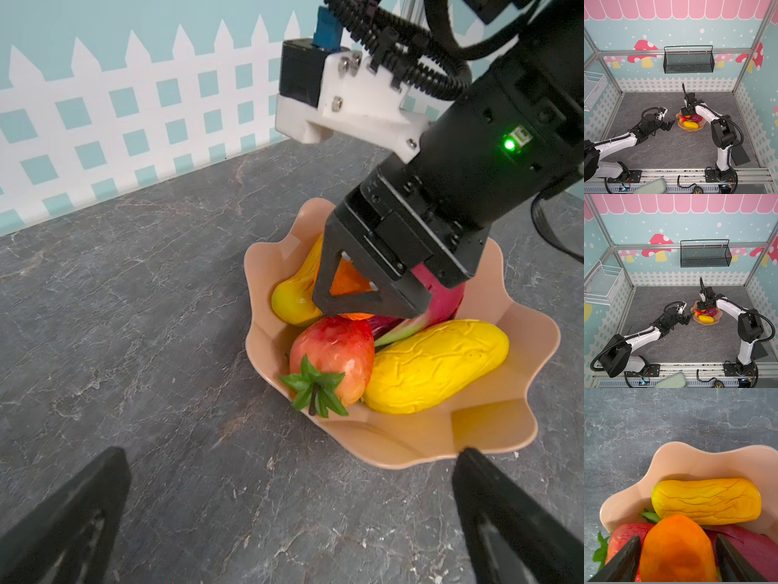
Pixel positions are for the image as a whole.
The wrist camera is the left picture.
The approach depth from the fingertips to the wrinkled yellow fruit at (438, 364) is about 0.122 meters.
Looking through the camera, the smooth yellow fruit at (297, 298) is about 0.270 meters away.
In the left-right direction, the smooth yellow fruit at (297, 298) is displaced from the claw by 0.010 meters right.
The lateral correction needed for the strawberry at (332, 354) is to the right.
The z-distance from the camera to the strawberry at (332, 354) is 0.210 meters.
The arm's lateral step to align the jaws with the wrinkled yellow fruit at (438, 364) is 0.110 meters right.
